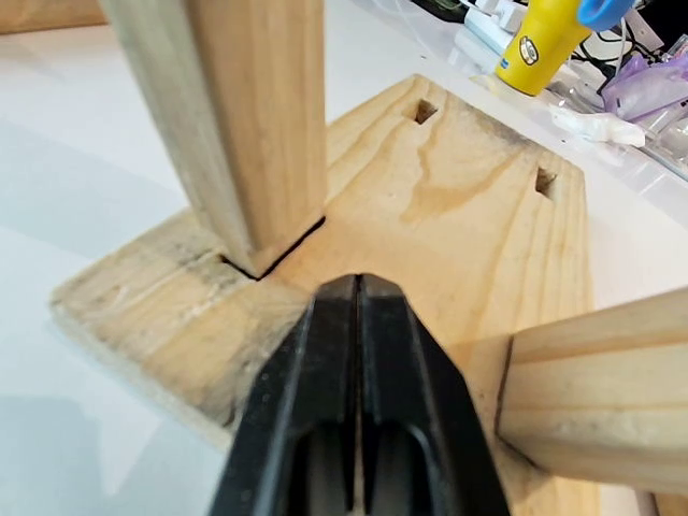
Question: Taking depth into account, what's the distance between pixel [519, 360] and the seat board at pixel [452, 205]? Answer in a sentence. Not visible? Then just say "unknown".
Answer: Between pixel [519, 360] and the seat board at pixel [452, 205], the distance is 70 millimeters.

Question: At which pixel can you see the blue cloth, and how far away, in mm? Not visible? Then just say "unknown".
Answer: unknown

